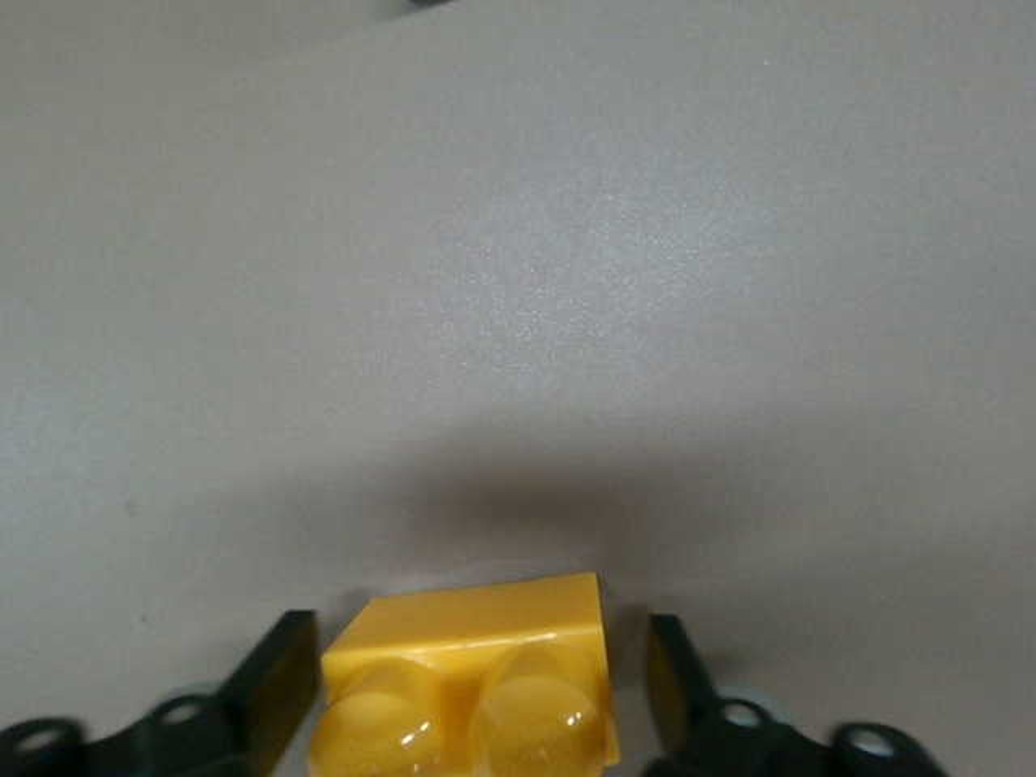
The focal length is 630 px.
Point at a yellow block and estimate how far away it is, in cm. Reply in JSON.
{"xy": [465, 680], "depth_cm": 13.3}
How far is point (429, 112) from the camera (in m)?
0.168
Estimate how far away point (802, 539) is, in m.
0.163
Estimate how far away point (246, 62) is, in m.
0.171
